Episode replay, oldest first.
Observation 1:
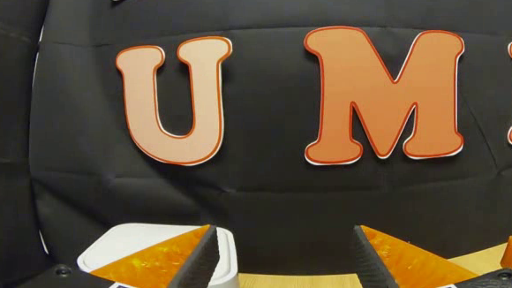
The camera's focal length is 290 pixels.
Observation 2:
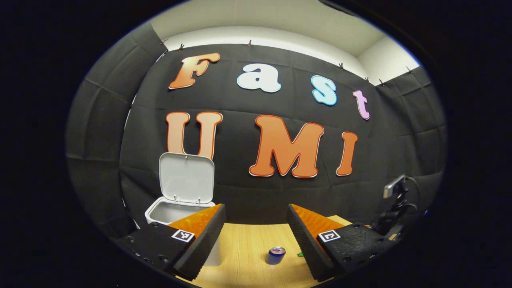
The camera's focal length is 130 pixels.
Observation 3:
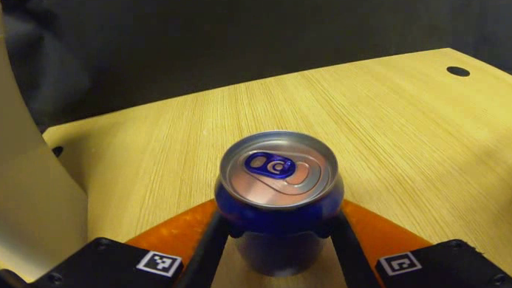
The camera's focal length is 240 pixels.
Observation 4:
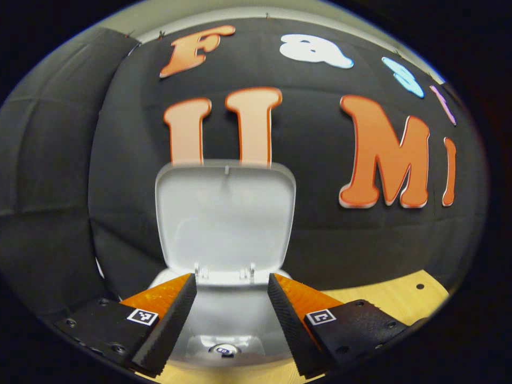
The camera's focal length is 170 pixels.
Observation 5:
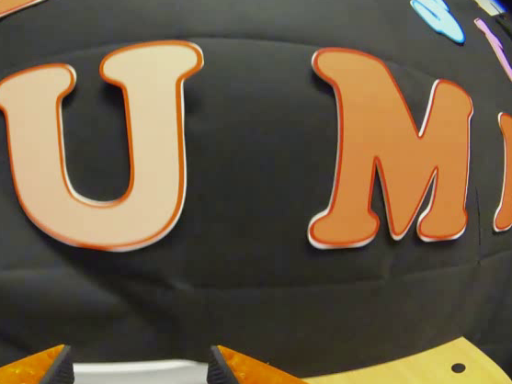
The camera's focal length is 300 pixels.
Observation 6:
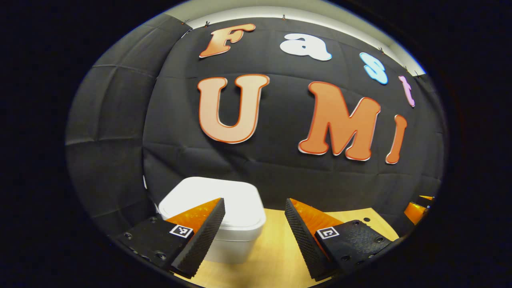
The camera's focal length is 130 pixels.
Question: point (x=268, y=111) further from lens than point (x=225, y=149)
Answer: No

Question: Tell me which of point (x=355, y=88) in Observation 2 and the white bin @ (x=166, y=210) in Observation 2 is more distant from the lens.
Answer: point (x=355, y=88) in Observation 2

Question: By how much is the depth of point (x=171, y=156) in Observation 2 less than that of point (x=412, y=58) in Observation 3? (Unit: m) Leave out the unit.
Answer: 0.063

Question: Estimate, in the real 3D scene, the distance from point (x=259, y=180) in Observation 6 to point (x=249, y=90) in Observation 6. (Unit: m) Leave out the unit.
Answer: 0.443

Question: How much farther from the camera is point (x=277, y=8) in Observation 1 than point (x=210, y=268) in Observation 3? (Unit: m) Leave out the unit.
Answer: 0.465

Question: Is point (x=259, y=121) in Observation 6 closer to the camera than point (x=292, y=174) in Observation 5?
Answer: No

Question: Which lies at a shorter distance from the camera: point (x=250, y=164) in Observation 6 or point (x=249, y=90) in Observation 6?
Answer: point (x=249, y=90) in Observation 6

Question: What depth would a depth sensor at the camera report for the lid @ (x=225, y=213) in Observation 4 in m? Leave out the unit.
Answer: 0.253

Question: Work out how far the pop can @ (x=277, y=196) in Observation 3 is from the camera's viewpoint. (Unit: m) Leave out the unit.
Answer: 0.104

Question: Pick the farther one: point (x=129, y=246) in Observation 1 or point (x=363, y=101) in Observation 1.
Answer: point (x=363, y=101) in Observation 1

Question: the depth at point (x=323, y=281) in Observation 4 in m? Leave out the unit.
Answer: 0.473

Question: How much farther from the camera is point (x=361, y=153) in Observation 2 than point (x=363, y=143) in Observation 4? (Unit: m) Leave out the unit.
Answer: 0.326

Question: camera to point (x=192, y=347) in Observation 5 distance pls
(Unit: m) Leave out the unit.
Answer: 0.447

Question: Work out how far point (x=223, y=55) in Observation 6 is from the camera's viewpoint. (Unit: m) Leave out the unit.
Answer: 0.468

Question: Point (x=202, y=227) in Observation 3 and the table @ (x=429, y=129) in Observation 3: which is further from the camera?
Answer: table @ (x=429, y=129) in Observation 3

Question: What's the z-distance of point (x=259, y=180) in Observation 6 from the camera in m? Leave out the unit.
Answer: 0.564

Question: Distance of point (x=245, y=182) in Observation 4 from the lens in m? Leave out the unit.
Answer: 0.246

